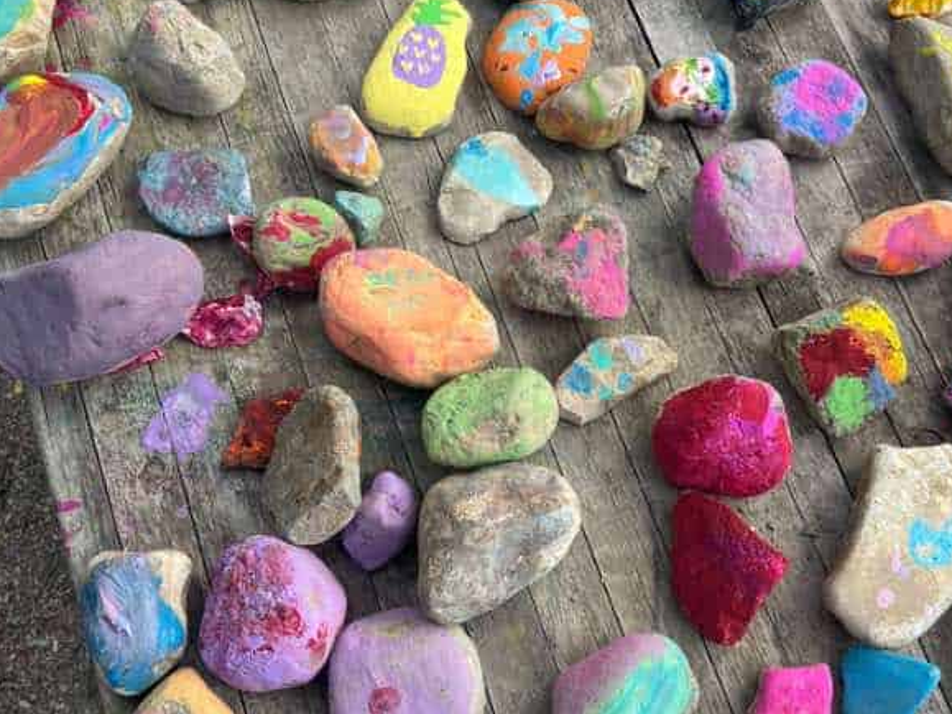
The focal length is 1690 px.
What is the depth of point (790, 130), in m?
0.758
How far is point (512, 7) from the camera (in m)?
0.782
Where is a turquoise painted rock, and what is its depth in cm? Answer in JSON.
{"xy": [619, 711], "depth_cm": 66.2}
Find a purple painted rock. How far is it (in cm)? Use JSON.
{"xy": [406, 693], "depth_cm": 66.0}
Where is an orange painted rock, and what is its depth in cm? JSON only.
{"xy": [405, 316], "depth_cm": 69.3}
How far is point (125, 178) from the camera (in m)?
0.736
